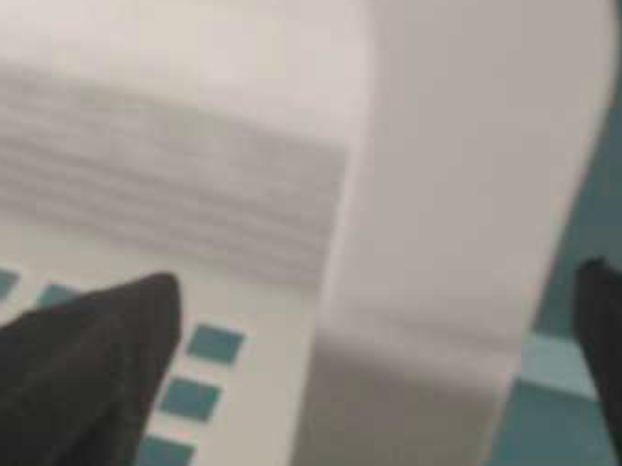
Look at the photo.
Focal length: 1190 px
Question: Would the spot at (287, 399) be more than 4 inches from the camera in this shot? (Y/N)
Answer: Y

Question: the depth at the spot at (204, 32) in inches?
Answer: 8.7

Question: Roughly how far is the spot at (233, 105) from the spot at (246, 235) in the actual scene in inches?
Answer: 1.1

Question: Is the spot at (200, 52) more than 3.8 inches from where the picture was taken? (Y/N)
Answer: Y

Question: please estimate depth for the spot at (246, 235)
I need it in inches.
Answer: 9.5

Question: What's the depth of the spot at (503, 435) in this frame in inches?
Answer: 10.2

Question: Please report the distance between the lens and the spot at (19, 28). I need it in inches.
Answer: 9.0

